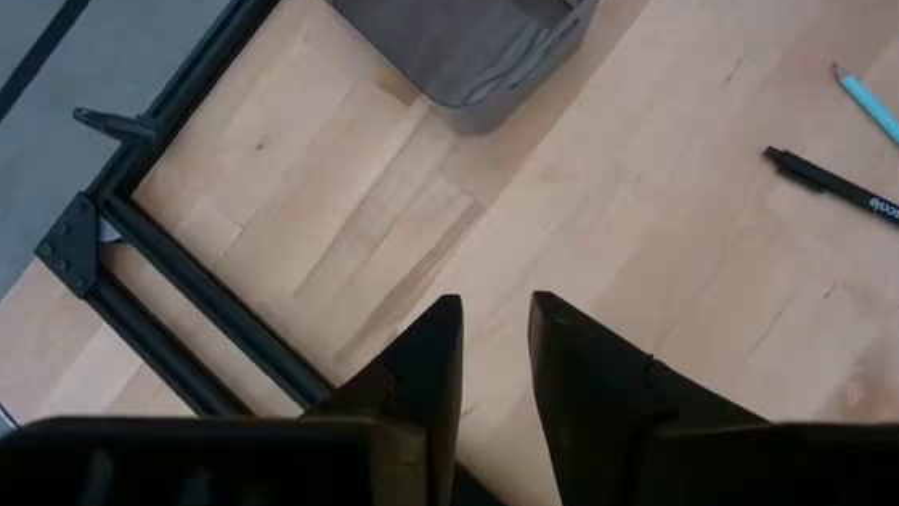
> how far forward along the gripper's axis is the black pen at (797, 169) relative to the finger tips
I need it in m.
Around 0.220m.
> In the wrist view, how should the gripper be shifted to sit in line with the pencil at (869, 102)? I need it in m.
0.259m right; 0.023m up.
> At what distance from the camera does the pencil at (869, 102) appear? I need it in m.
Around 0.322m.
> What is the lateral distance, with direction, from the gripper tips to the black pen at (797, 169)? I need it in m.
0.212m right.
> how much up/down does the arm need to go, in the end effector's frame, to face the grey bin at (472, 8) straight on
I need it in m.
0.080m up.
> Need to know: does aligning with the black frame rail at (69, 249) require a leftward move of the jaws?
Yes.
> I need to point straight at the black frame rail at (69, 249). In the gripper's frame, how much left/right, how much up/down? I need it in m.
0.291m left; 0.089m down.
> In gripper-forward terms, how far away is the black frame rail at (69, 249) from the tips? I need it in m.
Around 0.264m.
